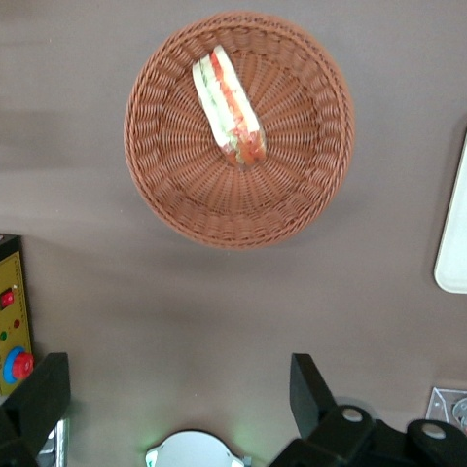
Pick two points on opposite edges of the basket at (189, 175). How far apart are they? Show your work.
Actual span: about 28.8 cm
Opposite edges: (125, 130), (353, 130)
Span in pixels = 353 - 125 = 228 px
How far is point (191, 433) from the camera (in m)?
0.677
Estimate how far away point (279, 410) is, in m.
0.668
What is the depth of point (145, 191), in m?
0.515
